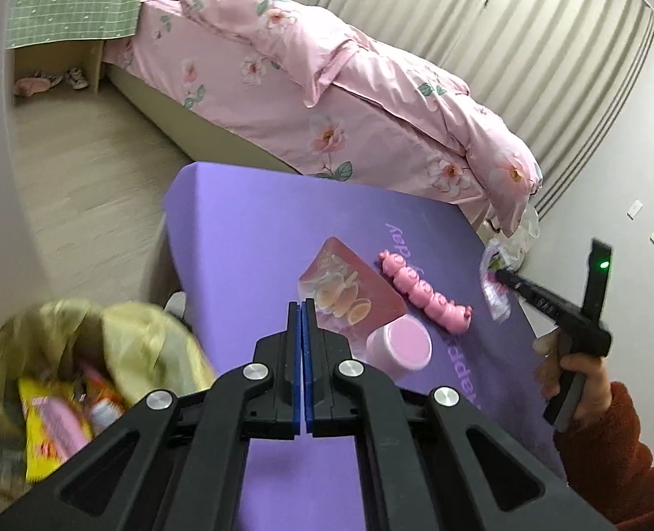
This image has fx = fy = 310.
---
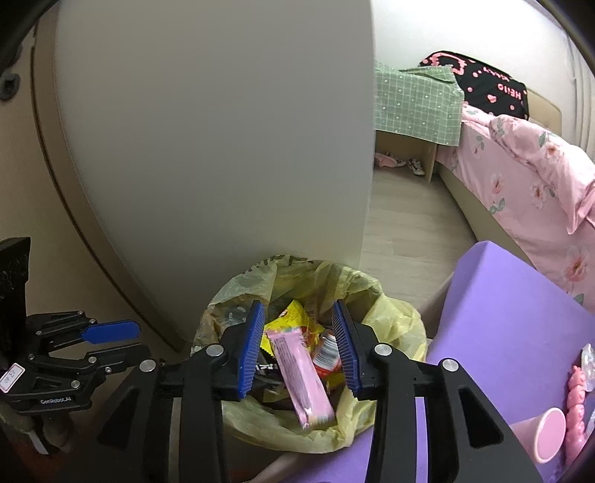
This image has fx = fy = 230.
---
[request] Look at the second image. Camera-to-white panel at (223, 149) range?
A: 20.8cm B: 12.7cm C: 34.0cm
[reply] A: 20.8cm
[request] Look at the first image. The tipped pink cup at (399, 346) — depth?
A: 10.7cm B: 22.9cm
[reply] B: 22.9cm
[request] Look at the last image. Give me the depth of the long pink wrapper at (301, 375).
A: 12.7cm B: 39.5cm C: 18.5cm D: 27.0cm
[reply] C: 18.5cm
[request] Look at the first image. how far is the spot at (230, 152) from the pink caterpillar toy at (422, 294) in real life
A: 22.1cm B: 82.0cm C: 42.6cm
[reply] B: 82.0cm
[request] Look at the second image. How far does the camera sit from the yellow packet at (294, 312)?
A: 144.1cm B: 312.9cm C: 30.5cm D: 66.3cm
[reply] C: 30.5cm
